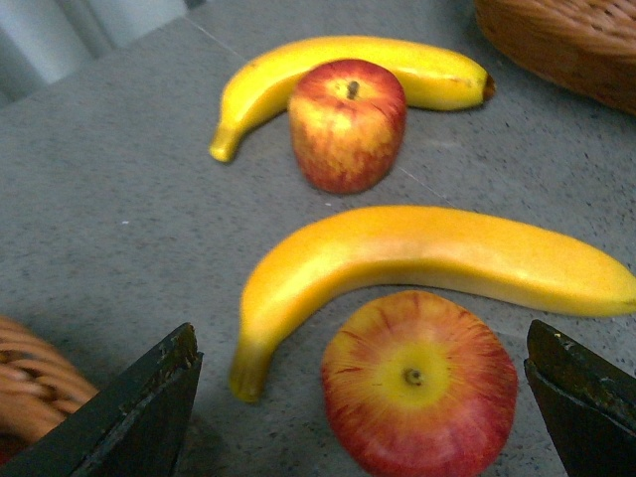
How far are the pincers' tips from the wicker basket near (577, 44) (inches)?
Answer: 9.2 in.
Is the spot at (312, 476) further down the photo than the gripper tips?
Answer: Yes.
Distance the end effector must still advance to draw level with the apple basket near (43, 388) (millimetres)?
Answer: 15 mm.
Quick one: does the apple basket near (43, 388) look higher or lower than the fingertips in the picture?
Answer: Lower.
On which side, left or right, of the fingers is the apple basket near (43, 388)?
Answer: Left.
